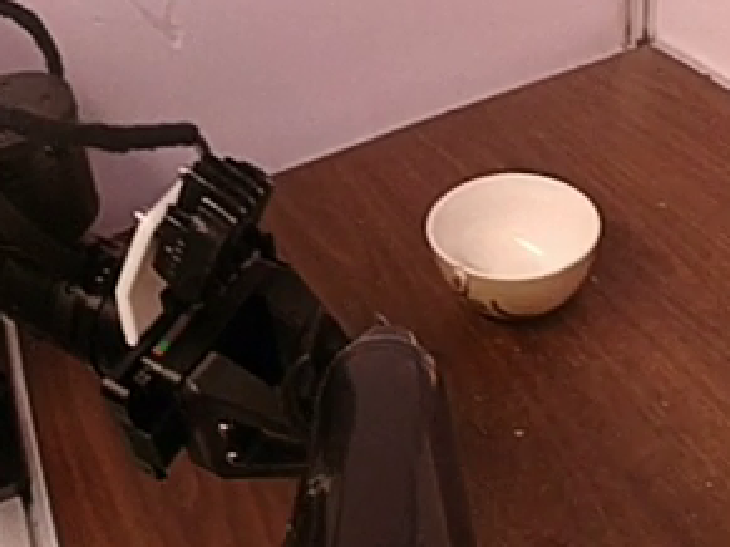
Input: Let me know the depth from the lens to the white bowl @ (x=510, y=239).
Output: Measured from the camera, the white bowl @ (x=510, y=239) is 61.0 cm away.
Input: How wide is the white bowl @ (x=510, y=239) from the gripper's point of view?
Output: The real-world width of the white bowl @ (x=510, y=239) is close to 11.0 cm.
